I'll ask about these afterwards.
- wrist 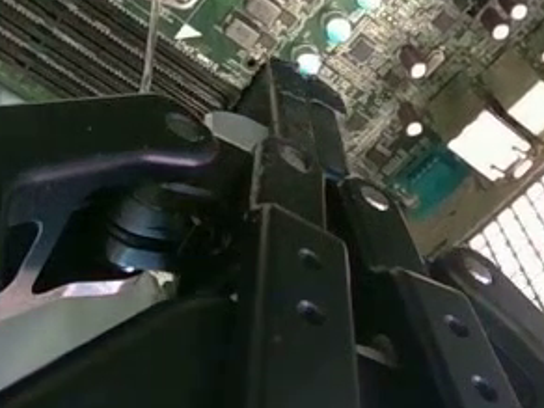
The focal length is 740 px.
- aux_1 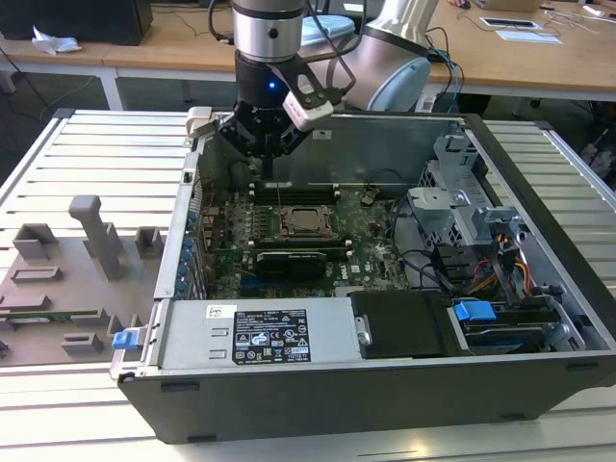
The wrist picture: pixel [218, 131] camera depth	126 millimetres
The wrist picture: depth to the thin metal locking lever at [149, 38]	233 millimetres
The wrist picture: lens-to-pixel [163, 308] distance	84 millimetres
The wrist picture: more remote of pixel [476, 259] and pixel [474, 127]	pixel [474, 127]
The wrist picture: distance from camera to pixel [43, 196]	88 millimetres
